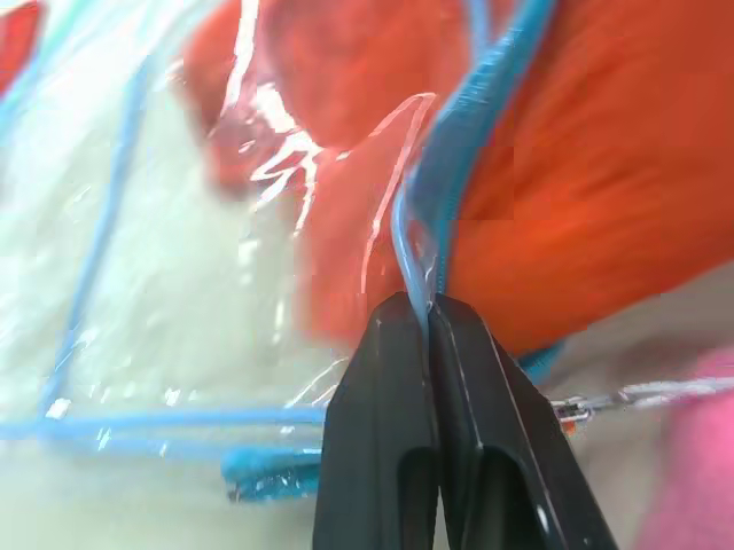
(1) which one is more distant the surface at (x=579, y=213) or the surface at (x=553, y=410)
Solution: The surface at (x=579, y=213).
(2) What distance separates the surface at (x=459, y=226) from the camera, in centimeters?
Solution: 10 centimeters.
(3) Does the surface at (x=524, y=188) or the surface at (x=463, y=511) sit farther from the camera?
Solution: The surface at (x=524, y=188).
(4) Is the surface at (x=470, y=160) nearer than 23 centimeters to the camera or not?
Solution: Yep.
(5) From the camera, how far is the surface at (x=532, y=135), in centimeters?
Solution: 9 centimeters.
